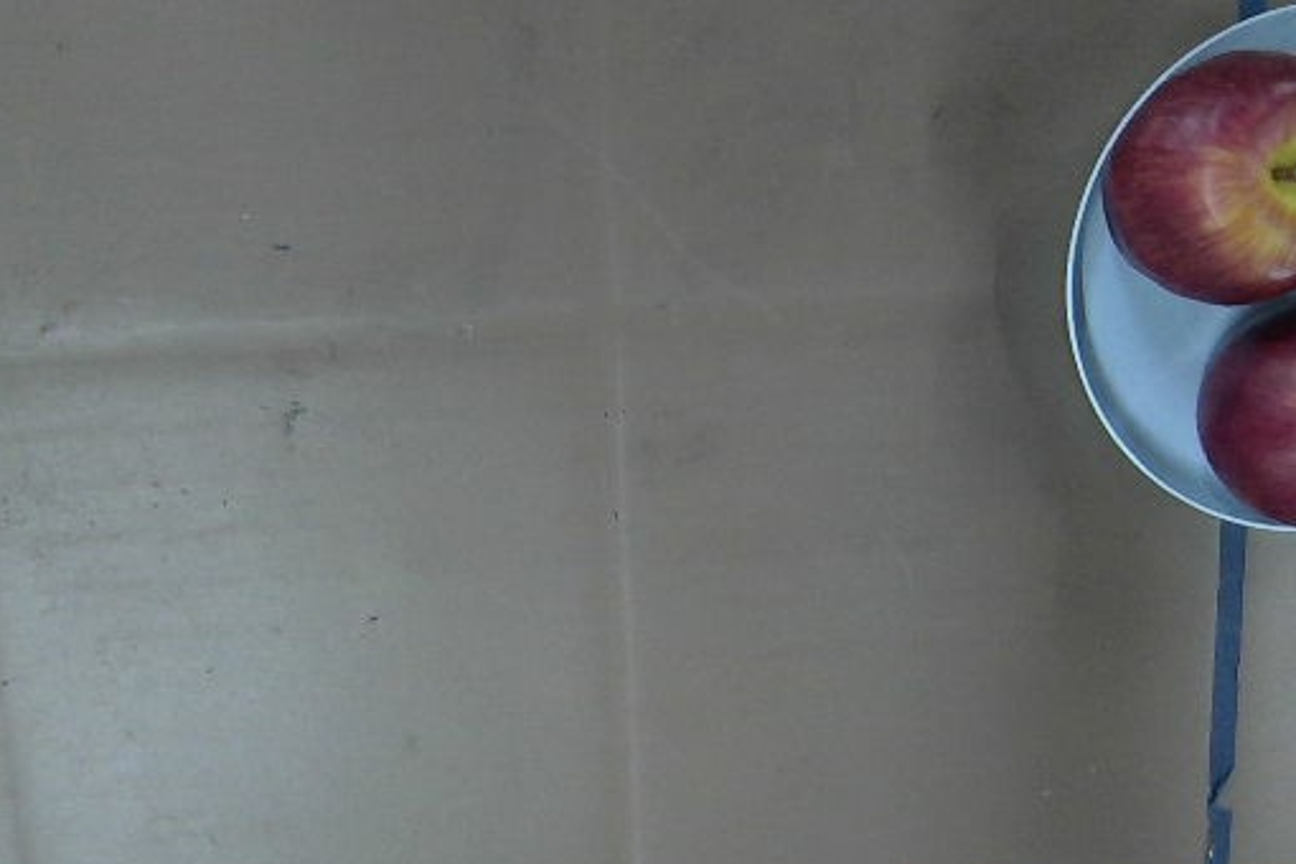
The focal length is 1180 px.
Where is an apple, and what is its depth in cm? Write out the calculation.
Location: (1238, 191)
Opposite edges: (1240, 52), (1240, 303)
Size in the image = 303 − 52 = 251 px
Physical size ≈ 7.7 cm
Depth = focal length × physical size ÷ size in the image = 1180 × 7.7 ÷ 251 = 36.2 cm
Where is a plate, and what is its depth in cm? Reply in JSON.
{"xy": [1142, 339], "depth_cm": 43.1}
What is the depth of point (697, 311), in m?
0.433
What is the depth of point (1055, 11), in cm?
41.5
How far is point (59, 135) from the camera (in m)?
0.419
